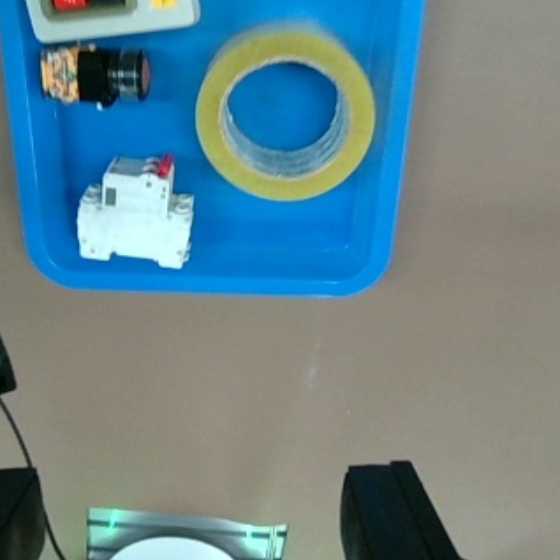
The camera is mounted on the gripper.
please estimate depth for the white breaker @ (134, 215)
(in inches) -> around 18.6 inches
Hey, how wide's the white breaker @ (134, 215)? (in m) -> around 0.079 meters
